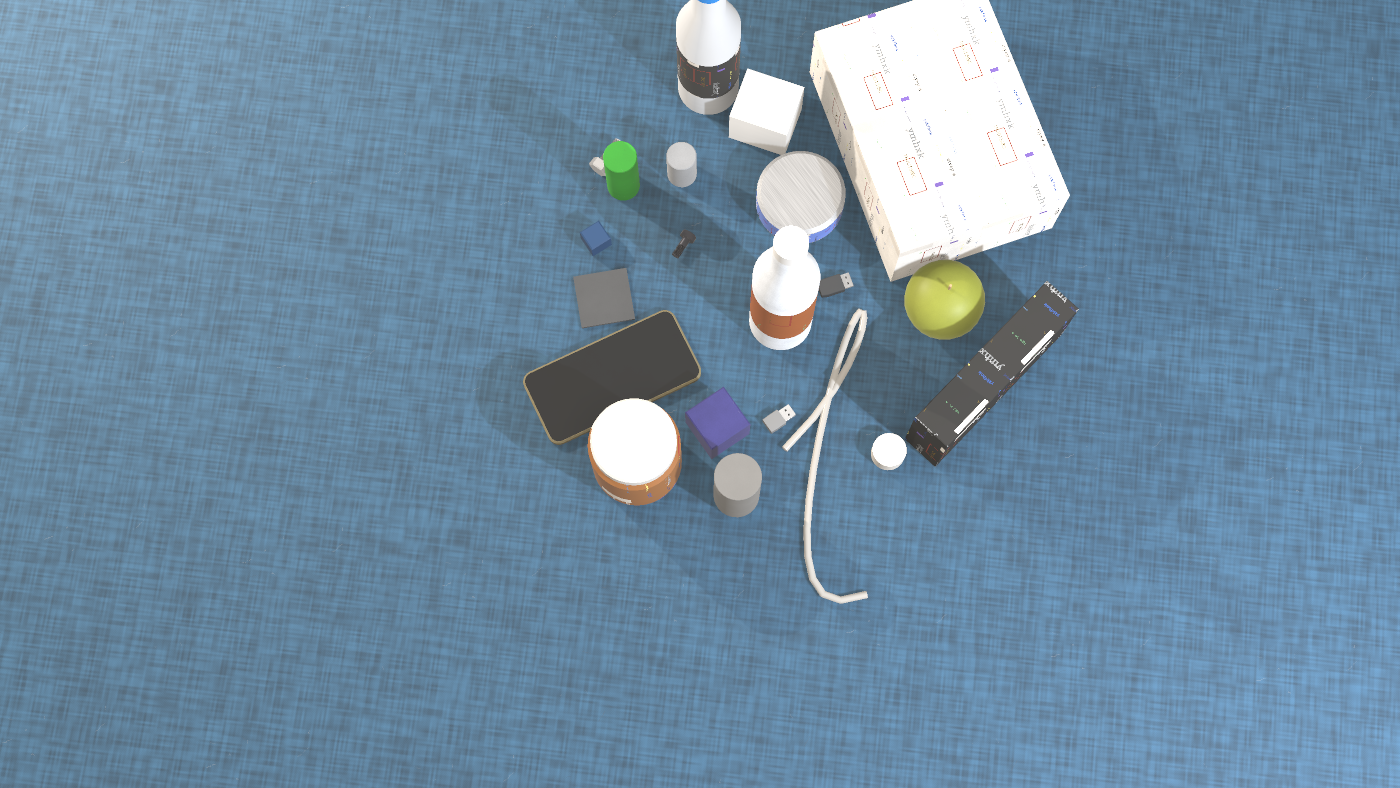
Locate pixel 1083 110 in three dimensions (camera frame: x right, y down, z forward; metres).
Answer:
(0.377, -0.279, 1.821)

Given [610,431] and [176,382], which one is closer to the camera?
[610,431]

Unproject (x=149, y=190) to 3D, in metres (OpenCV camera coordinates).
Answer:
(-0.537, -0.198, 1.804)

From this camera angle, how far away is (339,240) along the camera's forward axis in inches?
70.51

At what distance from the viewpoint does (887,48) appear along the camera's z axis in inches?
68.34

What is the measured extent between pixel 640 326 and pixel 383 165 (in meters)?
0.303

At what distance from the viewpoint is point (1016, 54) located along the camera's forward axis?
183.5 centimetres

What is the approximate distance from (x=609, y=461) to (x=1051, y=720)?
0.465m

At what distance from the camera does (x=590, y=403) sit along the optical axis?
5.717 feet

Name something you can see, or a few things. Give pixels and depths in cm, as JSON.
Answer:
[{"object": "jar", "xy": [635, 451], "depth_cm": 163.9}, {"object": "cylinder", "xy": [737, 484], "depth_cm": 164.4}]

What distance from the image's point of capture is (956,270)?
1714 millimetres

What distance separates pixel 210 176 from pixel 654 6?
468 millimetres

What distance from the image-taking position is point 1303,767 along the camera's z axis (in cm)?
166.8

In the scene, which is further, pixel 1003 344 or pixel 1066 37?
pixel 1066 37

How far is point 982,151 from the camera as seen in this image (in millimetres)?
1711

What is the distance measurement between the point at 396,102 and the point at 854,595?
25.93 inches

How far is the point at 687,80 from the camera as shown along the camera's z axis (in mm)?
1759
